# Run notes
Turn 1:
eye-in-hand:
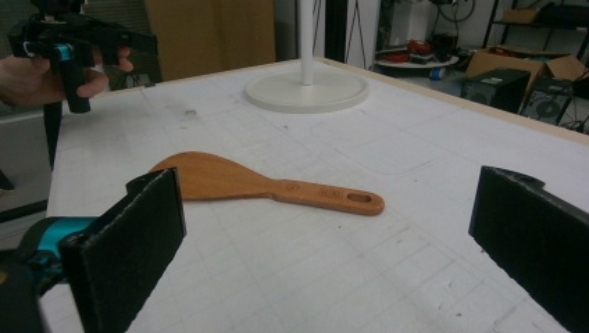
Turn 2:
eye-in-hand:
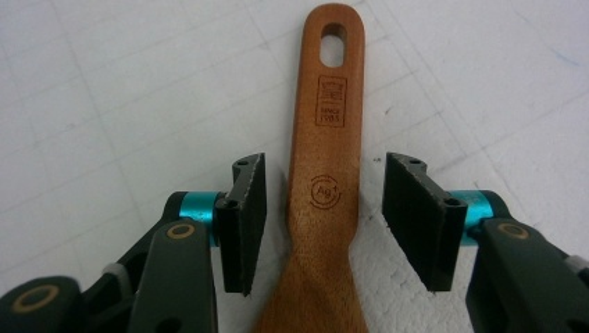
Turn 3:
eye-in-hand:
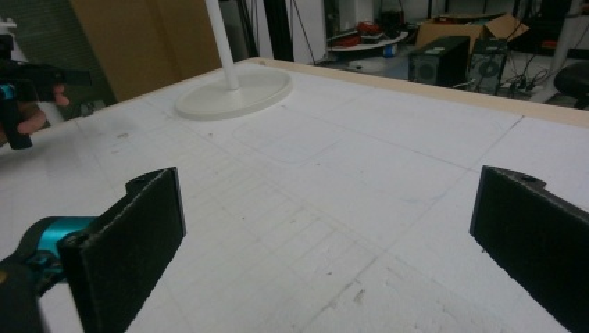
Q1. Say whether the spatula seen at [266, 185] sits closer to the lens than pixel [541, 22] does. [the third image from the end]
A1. Yes.

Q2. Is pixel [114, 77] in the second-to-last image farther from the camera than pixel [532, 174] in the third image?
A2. No.

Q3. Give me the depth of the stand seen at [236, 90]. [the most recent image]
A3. Approximately 51.7 cm.

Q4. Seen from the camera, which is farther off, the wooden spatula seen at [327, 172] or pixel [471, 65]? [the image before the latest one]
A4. Pixel [471, 65].

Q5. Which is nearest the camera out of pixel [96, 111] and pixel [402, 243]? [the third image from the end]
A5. Pixel [402, 243].

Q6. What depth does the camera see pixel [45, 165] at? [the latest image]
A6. Approximately 41.9 cm.

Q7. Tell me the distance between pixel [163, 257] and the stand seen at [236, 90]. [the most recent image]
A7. Approximately 46.9 cm.

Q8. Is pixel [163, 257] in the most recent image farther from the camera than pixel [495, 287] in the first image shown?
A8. No.

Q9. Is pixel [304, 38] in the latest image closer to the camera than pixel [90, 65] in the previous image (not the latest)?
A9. No.

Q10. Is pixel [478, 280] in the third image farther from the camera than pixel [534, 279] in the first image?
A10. Yes.

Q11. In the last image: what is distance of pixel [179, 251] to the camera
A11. Approximately 23.8 cm.

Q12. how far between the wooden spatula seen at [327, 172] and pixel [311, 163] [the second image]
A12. Approximately 0.5 cm.

